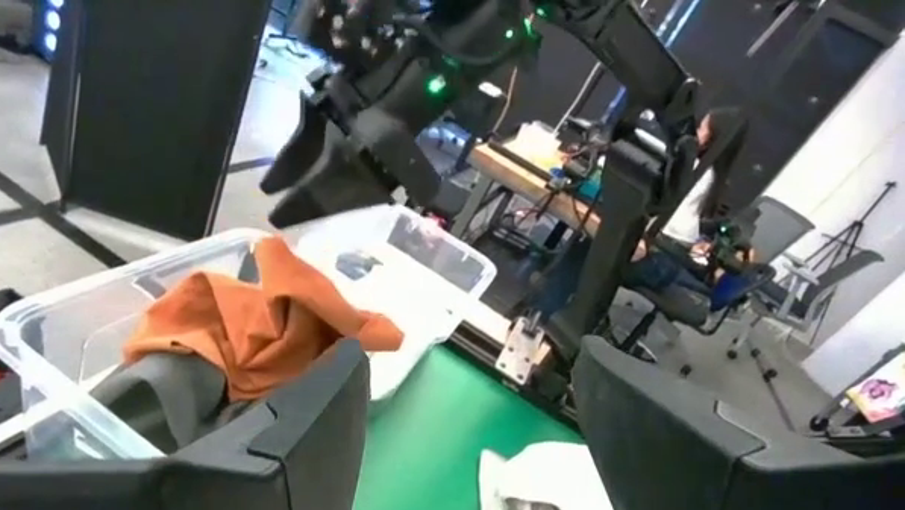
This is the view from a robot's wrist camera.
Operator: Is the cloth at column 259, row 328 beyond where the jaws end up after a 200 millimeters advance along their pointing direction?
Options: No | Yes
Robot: Yes
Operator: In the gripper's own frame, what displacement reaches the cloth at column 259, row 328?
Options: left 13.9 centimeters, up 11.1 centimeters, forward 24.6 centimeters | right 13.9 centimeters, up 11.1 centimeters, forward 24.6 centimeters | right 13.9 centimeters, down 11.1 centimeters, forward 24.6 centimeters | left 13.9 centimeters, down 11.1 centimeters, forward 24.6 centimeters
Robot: left 13.9 centimeters, down 11.1 centimeters, forward 24.6 centimeters
